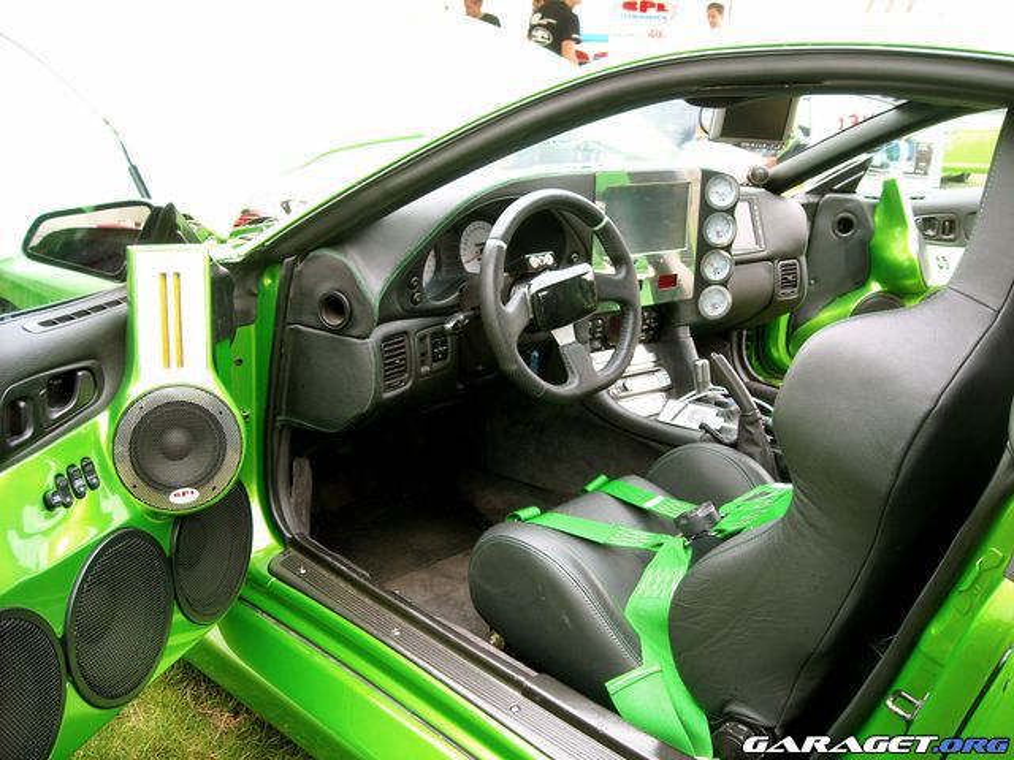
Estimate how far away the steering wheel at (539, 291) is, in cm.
168.5
